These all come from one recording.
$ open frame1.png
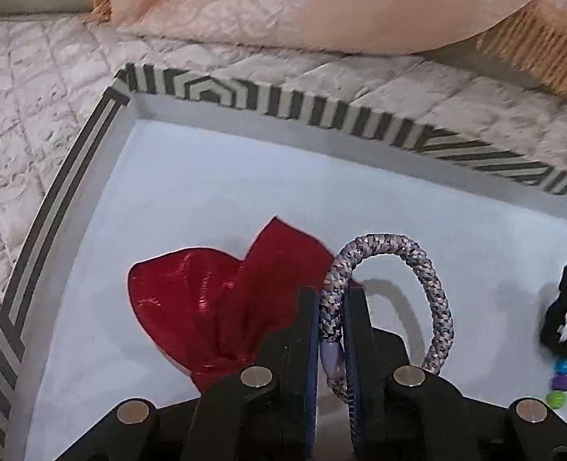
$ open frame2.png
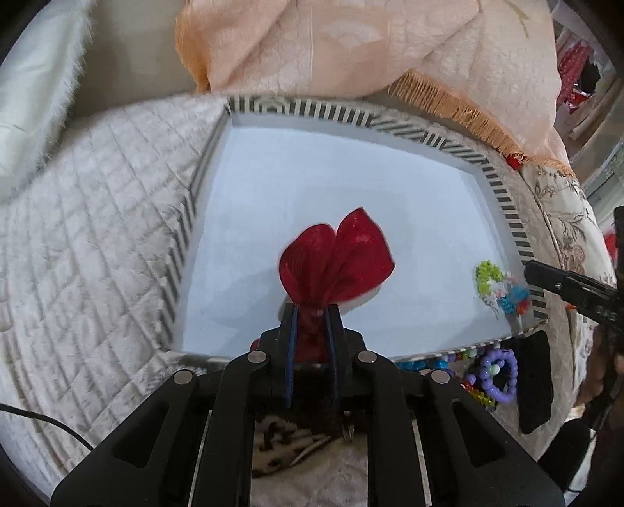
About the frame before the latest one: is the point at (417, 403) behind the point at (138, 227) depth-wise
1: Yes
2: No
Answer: 2
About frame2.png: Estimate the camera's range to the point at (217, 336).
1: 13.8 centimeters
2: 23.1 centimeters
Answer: 1
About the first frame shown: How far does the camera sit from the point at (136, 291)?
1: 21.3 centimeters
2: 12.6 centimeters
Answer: 2
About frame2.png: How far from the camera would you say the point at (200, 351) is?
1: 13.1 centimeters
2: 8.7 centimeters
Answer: 1
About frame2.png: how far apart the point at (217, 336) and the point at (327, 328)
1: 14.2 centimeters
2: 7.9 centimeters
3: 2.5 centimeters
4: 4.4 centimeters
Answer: 2
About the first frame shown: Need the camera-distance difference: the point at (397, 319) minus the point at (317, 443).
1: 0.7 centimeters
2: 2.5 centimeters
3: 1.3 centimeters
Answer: 2
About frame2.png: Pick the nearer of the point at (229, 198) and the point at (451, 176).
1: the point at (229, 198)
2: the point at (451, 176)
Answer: 1
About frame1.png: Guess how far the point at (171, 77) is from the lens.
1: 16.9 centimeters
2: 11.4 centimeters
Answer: 1
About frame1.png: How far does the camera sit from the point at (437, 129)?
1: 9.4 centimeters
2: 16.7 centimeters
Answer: 2
